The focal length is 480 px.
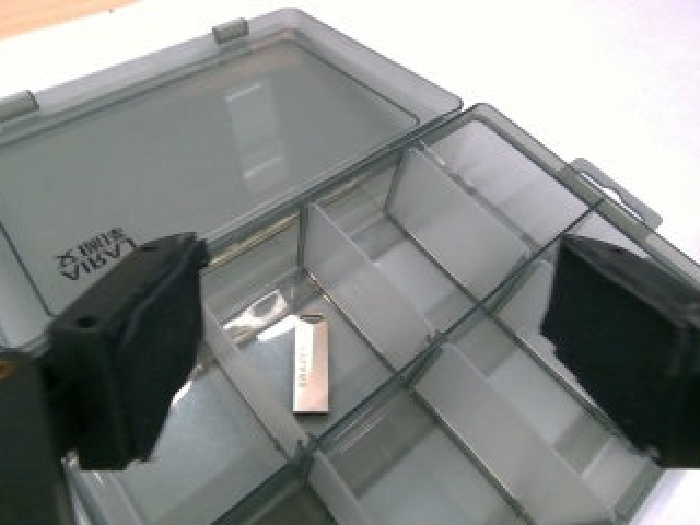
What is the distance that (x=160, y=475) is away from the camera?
0.147 meters

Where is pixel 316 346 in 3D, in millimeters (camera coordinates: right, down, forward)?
(-13, 31, 175)

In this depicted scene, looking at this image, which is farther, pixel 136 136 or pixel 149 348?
pixel 136 136

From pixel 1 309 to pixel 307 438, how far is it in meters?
0.114

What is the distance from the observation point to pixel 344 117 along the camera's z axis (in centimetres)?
23.8

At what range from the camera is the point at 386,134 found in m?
0.230

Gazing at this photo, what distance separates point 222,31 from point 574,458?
26.2 cm

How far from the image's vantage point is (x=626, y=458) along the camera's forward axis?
0.170m

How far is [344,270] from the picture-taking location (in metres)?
0.165

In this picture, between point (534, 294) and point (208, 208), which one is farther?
point (208, 208)

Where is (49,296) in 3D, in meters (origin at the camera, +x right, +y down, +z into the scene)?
(-0.103, 0.012, 0.160)

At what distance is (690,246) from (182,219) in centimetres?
23.8

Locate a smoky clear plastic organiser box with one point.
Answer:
(495, 329)

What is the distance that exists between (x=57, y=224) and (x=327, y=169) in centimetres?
11.2

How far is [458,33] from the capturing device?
305mm

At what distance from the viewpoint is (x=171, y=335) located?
0.085 m

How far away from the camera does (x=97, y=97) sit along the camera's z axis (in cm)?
22.5

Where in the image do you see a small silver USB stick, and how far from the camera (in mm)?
(313, 364), 171 mm

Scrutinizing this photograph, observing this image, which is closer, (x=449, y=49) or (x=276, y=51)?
(x=276, y=51)
